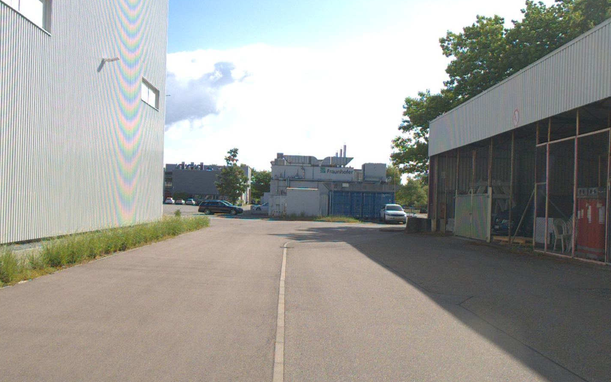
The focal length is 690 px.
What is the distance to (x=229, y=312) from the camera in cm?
953

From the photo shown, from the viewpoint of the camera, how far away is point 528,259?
19.0m

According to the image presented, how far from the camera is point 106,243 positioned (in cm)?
1625

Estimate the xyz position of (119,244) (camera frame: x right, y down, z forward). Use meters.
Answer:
(-4.76, 1.30, 17.53)

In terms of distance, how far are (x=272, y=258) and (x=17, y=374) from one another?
13.7 meters

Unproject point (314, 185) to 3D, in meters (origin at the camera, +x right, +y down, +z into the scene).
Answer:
(0.89, -0.48, 71.51)

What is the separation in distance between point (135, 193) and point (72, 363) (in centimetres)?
2486

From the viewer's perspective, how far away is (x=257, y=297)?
11.2 metres

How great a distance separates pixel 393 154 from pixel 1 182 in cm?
3378

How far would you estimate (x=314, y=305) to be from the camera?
10394 mm

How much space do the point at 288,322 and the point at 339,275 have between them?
5.69m

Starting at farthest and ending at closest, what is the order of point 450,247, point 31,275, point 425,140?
point 425,140 > point 450,247 > point 31,275

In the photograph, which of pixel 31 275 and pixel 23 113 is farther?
pixel 23 113

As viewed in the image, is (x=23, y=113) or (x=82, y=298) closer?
(x=82, y=298)

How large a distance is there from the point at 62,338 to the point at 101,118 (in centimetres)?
1845

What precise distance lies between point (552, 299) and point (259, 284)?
16.6 ft

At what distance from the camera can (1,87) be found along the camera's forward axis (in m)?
16.1

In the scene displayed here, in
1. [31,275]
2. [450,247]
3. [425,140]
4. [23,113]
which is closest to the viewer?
[31,275]

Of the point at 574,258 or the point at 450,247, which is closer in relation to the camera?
the point at 574,258

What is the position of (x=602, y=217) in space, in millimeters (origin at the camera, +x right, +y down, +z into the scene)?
(7601, 657, 17847)

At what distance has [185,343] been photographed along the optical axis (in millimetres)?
7354

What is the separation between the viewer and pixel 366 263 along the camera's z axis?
17.5 metres

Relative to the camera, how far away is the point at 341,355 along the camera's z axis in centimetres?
706
